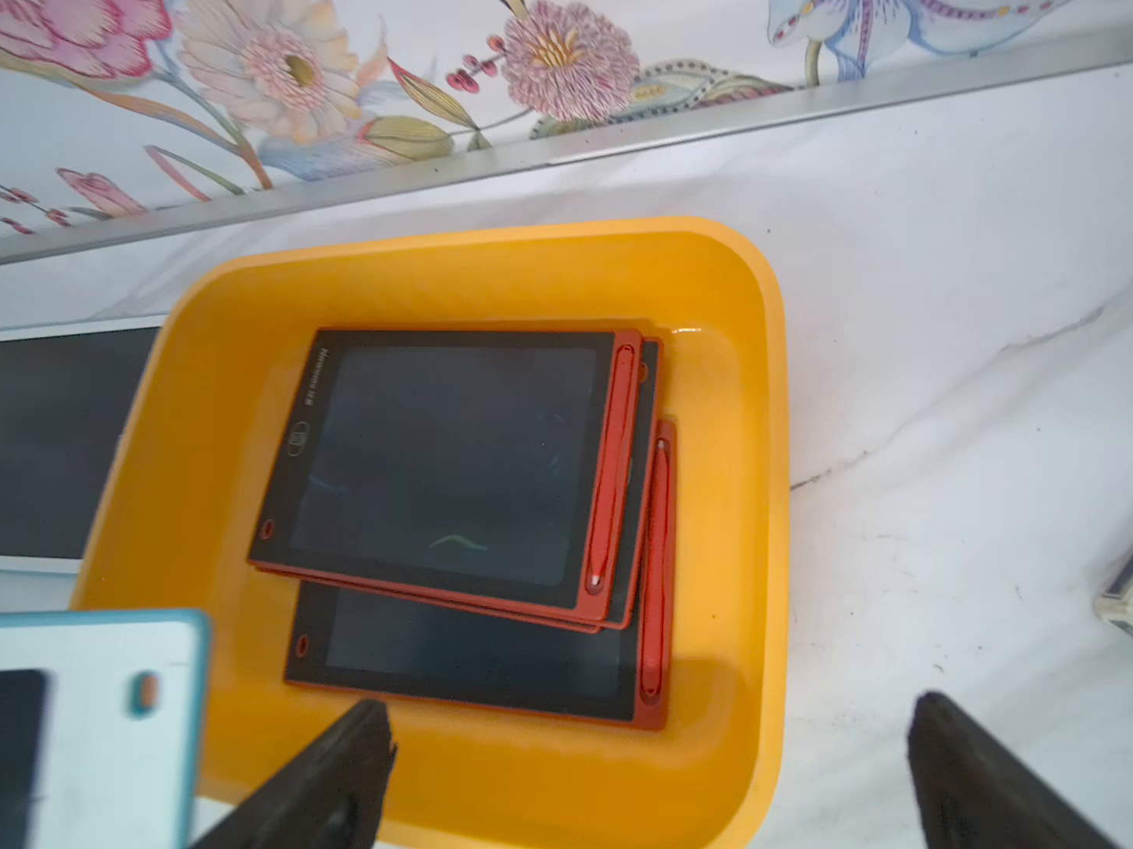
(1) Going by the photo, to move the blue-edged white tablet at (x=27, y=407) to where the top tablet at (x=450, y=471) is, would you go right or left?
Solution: right
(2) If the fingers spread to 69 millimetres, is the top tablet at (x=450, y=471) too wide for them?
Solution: yes
